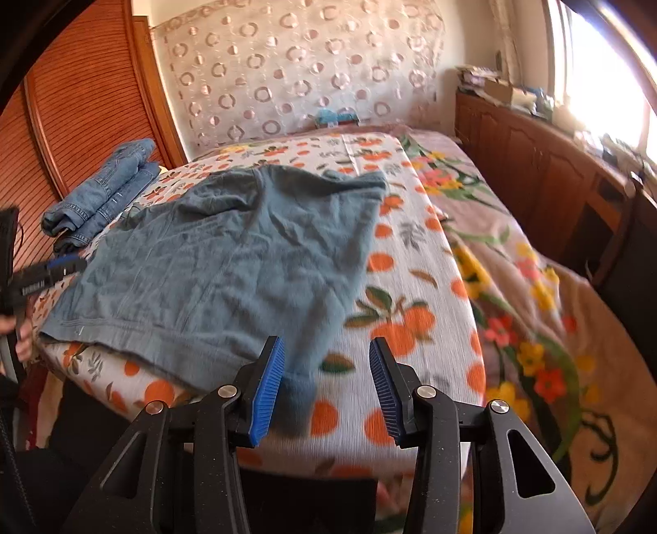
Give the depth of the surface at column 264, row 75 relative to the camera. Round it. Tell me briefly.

That's 1.5 metres.

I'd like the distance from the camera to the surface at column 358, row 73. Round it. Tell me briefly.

Its depth is about 1.5 metres.

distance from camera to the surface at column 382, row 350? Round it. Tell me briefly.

It's roughly 0.1 metres from the lens.

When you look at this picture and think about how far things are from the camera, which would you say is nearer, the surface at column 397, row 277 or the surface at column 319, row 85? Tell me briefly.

The surface at column 397, row 277 is nearer.

